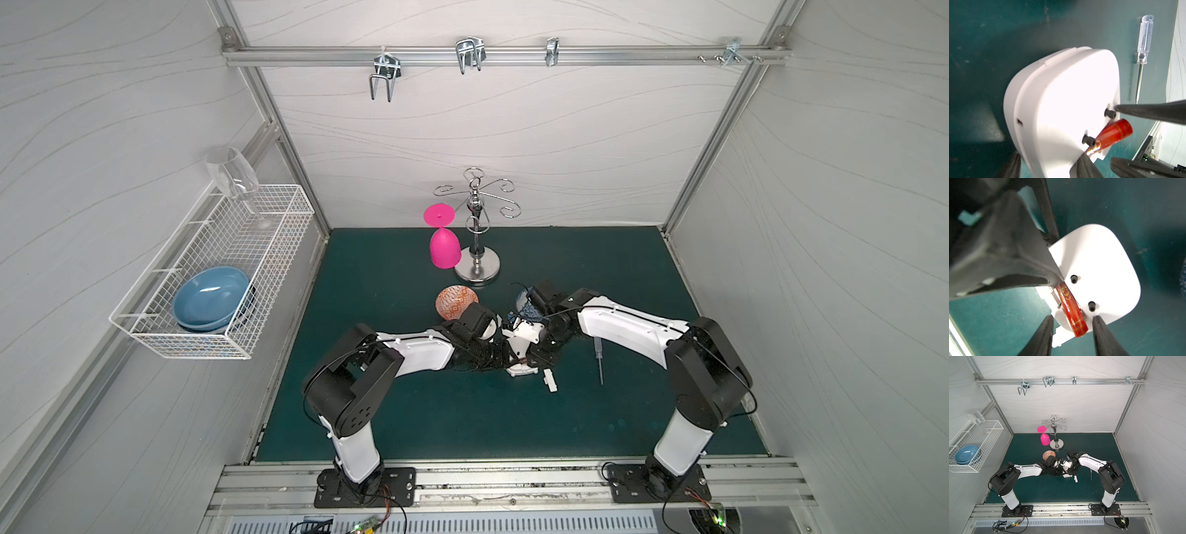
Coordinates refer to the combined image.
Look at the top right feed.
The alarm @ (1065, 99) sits 2 in from the gripper's fingertips.
